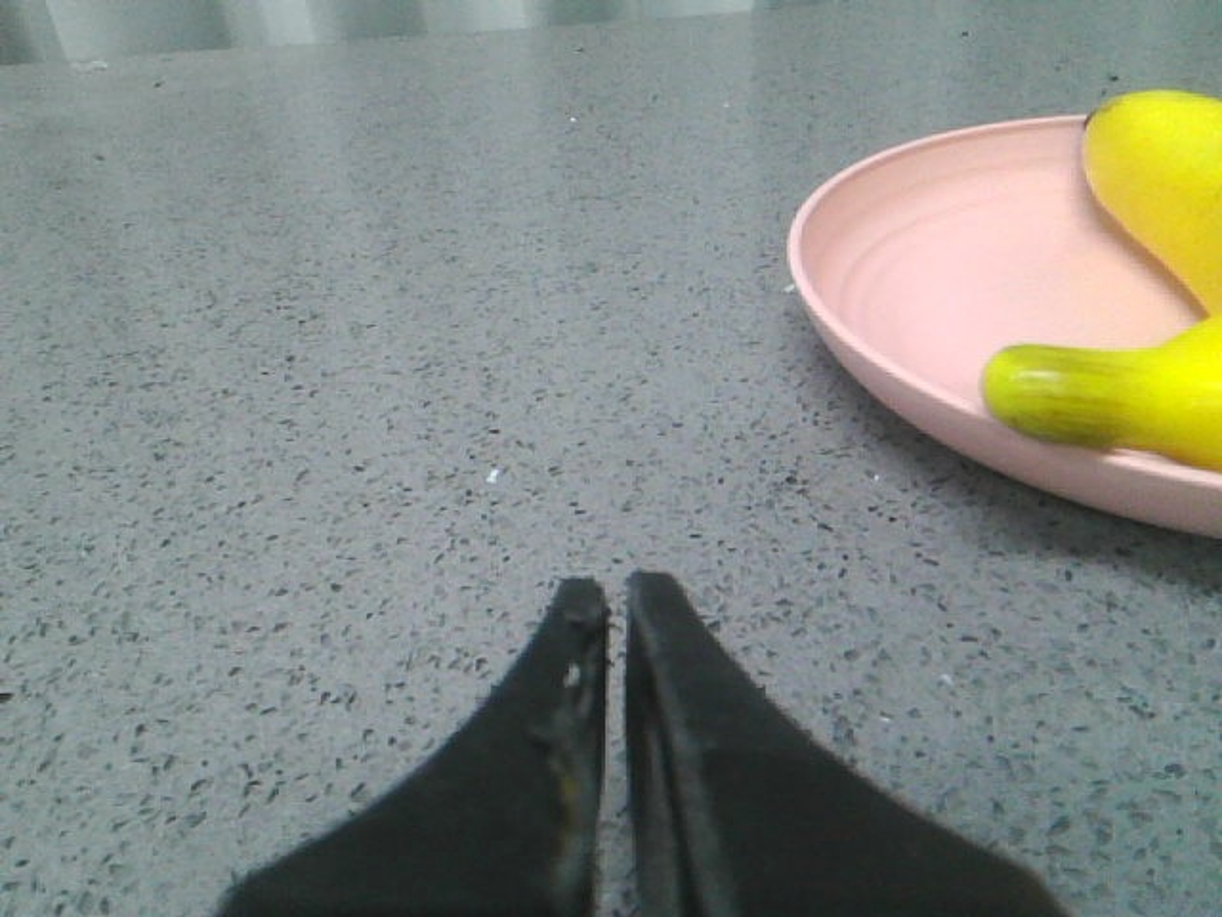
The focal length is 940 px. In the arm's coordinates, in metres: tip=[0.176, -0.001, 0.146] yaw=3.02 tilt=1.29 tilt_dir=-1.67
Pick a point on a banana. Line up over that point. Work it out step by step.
Banana: pixel (1127, 392)
Where the gripper would land: (612, 858)
Offset right in the image ≈ 0.087 m
Offset up in the image ≈ 0.059 m
Image right, in the arm's axes = (cos(yaw), sin(yaw)) = (cos(3.02), sin(3.02)) = (-0.993, 0.121)
Image up, in the arm's axes = (-sin(yaw), cos(yaw)) = (-0.121, -0.993)
Move = offset right × image right + offset up × image up = 0.087 × (-0.993, 0.121) + 0.059 × (-0.121, -0.993) = (-0.094, -0.048) m
Target = tip + move = (0.176, -0.001) + (-0.094, -0.048) = (0.082, -0.049) m
Length of the move = √((-0.094)² + (-0.048)²) = 0.106 m
Lined up before moving (within 0.02 m)? 0.106 ≥ 0.02, so no
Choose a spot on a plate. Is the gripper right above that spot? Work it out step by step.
Plate: pixel (957, 287)
Where the gripper would land: (612, 858)
Offset right in the image ≈ 0.100 m
Offset up in the image ≈ 0.170 m
Image right, in the arm's axes = (cos(yaw), sin(yaw)) = (cos(3.02), sin(3.02)) = (-0.993, 0.121)
Image up, in the arm's axes = (-sin(yaw), cos(yaw)) = (-0.121, -0.993)
Move = offset right × image right + offset up × image up = 0.100 × (-0.993, 0.121) + 0.170 × (-0.121, -0.993) = (-0.120, -0.157) m
Target = tip + move = (0.176, -0.001) + (-0.120, -0.157) = (0.056, -0.158) m
Length of the move = √((-0.120)² + (-0.157)²) = 0.198 m
Lined up (within 0.02 m)? 0.198 ≥ 0.02, so no
